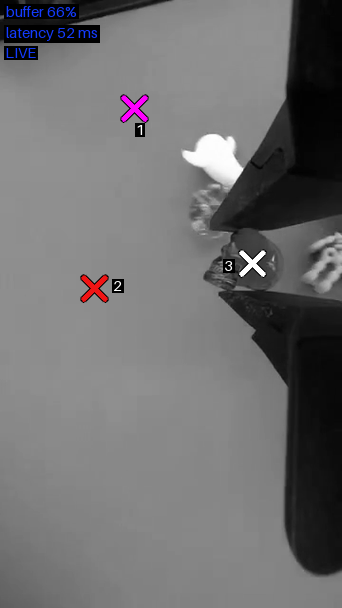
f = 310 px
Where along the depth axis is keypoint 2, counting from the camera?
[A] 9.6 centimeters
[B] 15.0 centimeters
B
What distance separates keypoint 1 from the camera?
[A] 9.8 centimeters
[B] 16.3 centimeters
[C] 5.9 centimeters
B
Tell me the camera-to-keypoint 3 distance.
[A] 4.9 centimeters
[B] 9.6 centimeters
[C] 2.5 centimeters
B
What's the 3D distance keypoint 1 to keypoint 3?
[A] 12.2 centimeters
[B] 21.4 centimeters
A
